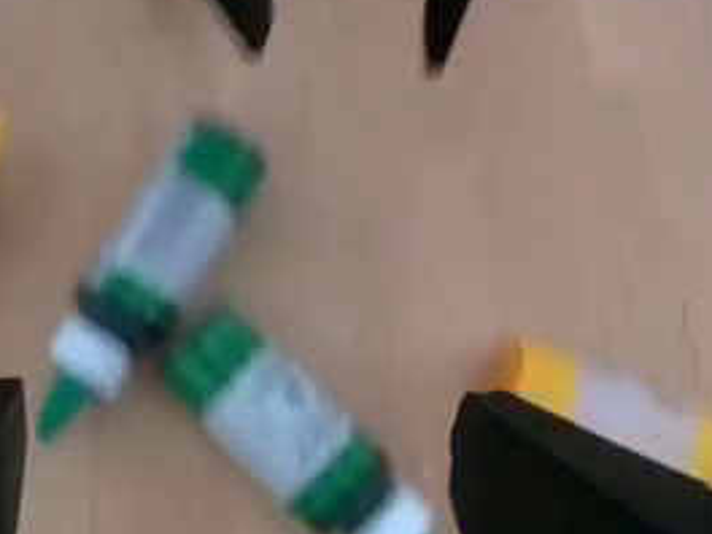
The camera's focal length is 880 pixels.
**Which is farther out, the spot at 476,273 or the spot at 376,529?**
The spot at 476,273

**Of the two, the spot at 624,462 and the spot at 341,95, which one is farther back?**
The spot at 341,95

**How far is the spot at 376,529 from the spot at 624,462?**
19.1 cm

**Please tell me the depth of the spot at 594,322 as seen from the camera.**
32.9 cm

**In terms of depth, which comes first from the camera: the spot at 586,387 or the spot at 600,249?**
The spot at 586,387

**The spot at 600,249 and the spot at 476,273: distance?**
4.5 cm

